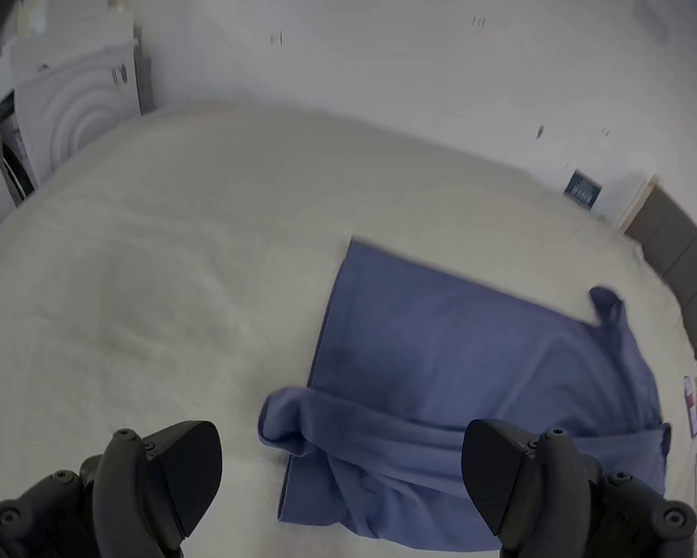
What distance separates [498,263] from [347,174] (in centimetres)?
28.9

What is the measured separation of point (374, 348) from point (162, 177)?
1.451ft

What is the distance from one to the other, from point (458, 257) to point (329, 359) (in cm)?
23.2

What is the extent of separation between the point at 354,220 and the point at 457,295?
166mm

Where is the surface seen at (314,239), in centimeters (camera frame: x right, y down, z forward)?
(-4.1, -4.8, 32.1)

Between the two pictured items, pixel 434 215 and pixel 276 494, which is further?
pixel 434 215

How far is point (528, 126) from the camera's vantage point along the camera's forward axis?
726 millimetres

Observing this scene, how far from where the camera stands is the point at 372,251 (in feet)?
1.061

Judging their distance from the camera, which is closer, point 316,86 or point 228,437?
point 228,437

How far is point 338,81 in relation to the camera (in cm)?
77.0

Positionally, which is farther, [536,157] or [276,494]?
[536,157]

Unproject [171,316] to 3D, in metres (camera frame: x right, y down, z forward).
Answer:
(-0.170, 0.033, 0.220)

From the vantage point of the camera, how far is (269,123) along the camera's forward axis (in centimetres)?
63.1

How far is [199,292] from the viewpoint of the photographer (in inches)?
9.61

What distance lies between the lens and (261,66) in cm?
74.8

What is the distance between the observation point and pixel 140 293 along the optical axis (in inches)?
8.98

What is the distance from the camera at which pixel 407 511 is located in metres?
0.149

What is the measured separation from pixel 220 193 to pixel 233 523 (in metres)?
0.395

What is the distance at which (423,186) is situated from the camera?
1.590 ft

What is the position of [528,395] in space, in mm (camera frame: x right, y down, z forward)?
(194, 121, 229)

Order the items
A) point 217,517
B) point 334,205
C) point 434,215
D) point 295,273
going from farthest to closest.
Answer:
point 434,215 > point 334,205 > point 295,273 > point 217,517

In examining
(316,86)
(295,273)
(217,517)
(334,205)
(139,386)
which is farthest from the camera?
(316,86)

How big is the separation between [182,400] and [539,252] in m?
0.568
